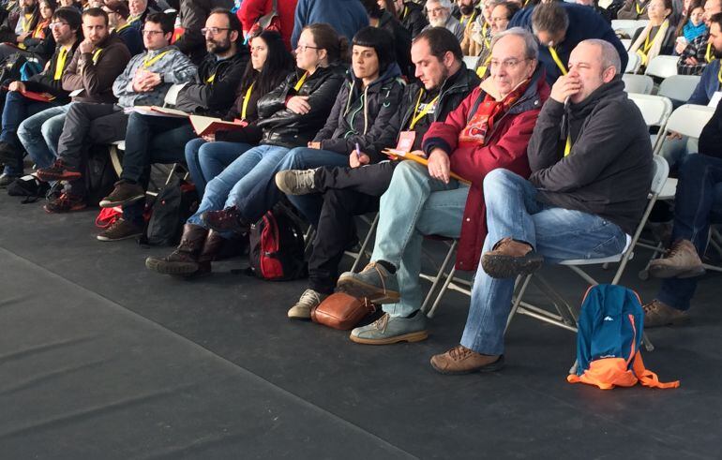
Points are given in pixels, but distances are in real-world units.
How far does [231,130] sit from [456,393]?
2377mm

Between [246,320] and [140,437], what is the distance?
1.19 metres

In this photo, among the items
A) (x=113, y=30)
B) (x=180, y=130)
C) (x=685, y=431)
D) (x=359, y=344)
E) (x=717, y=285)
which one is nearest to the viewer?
(x=685, y=431)

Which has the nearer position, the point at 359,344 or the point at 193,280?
the point at 359,344

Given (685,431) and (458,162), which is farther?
(458,162)

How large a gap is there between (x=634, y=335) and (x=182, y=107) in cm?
332

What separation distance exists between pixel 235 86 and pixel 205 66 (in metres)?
0.33

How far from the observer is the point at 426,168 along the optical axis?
3752 millimetres

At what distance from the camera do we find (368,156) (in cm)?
417

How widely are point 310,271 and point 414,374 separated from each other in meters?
0.93

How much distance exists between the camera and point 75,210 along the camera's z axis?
5.99m

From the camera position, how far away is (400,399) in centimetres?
313

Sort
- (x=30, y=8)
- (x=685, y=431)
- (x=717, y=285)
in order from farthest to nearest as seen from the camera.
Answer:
1. (x=30, y=8)
2. (x=717, y=285)
3. (x=685, y=431)

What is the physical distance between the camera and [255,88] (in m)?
5.25

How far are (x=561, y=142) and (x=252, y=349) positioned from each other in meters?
1.44

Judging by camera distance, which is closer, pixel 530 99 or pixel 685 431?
pixel 685 431

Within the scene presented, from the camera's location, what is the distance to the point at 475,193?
358 centimetres

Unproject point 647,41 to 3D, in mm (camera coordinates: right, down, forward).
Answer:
(2352, -1548, 7582)

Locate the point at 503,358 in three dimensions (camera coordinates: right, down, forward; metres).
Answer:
(0.53, 0.48, 3.44)

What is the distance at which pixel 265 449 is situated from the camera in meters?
2.74

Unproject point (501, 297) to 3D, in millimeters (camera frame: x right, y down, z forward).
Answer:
(505, 243, 3324)

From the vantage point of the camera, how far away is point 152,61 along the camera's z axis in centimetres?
595

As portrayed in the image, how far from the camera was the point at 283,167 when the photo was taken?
14.4 ft
